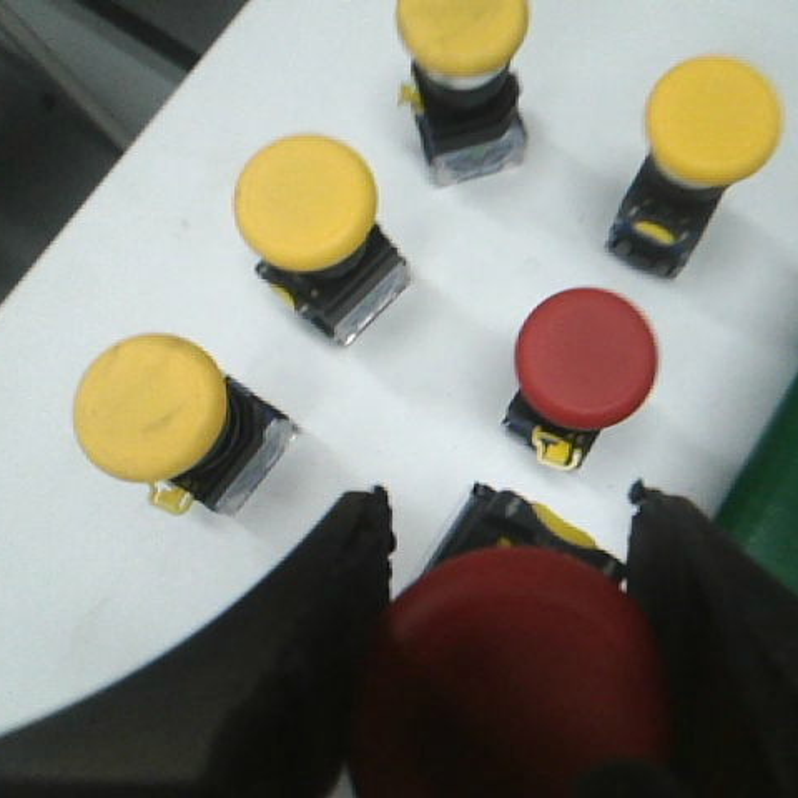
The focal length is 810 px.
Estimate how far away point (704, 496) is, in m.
0.280
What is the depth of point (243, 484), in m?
0.263
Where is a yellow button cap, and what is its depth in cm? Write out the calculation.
Location: (712, 107)
Edge pixels: (647, 121), (780, 121)
Size in the image = 780 - 647 = 133 px
Real size: about 3.7 cm
Distance = focal length * real size / size in the image = 810 * 3.7 / 133 = 22.5 cm
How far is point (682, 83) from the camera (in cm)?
23.1
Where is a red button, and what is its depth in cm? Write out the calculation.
Location: (586, 356)
Edge pixels: (586, 288), (586, 429)
Size in the image = 429 - 288 = 141 px
Real size: about 3.8 cm
Distance = focal length * real size / size in the image = 810 * 3.8 / 141 = 21.8 cm
